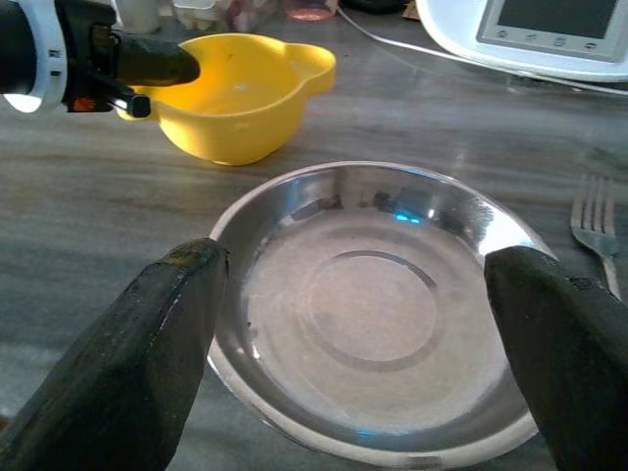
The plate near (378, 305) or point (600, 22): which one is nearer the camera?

The plate near (378, 305).

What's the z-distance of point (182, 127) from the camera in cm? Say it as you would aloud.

Twenty-three centimetres.

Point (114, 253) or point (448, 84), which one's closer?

Point (114, 253).

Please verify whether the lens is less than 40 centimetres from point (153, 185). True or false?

True.

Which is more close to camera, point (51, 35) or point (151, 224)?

Point (51, 35).

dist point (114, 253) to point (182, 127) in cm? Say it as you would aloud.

Eight centimetres.

